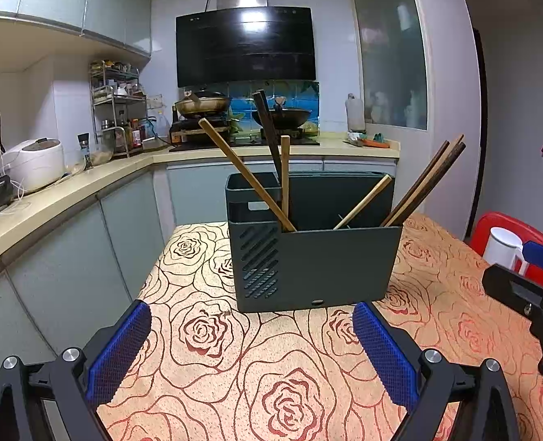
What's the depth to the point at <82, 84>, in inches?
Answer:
That's 35.3 in.
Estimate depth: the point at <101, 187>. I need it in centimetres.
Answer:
About 67.6 cm from the camera.
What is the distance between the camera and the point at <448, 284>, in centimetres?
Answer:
About 33.5 cm from the camera.
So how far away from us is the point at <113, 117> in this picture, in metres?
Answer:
Close to 1.127 m.
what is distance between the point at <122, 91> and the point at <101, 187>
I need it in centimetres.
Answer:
Looks like 81.8 cm.
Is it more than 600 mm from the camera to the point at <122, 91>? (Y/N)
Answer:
Y.
